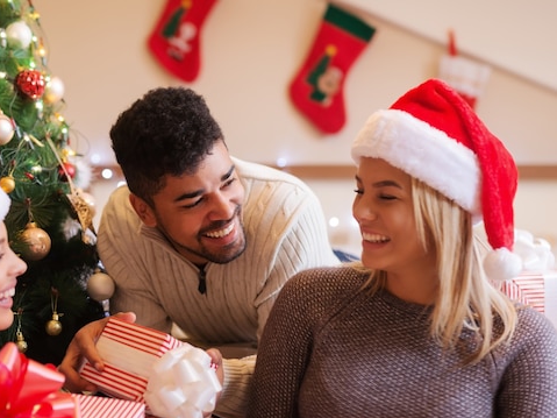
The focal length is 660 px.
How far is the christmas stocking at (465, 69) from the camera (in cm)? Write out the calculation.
Endpoints: (450, 29), (475, 108)
Physical span ≈ 31.2 cm
Apparent span = sqrt((475 - 450)^2 + (108 - 29)^2) = 83 px
Distance from the camera = focal length * physical span / apparent span = 660 * 31.2 / 83 = 248.1 cm
